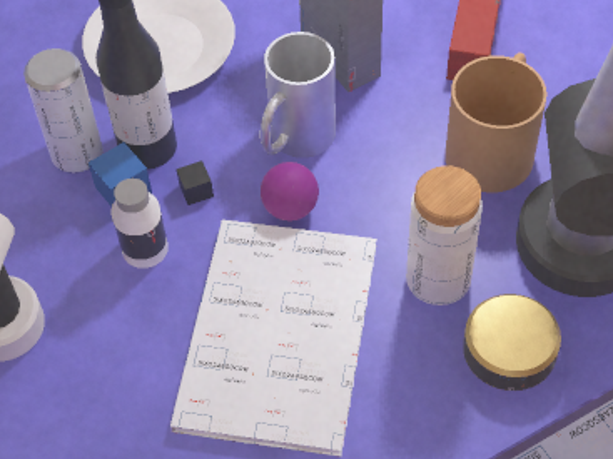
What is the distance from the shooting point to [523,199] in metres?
1.237

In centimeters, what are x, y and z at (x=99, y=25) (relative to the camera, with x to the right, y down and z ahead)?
(-22.4, -22.0, 136.3)

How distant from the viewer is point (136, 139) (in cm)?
123.0

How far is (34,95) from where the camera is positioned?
1.177m

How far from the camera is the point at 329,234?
47.43 inches

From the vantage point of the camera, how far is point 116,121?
3.997 feet

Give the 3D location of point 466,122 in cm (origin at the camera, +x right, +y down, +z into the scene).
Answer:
(15.0, -10.0, 117.2)

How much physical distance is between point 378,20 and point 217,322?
1.142ft

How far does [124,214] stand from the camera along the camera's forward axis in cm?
114.5

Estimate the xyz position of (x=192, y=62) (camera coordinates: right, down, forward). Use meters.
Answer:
(-0.121, -0.178, 1.344)

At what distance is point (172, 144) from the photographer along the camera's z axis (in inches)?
49.96

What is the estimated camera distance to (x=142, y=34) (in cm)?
114.6

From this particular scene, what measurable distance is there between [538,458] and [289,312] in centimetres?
91.7

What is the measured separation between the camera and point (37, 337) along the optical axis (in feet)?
3.795
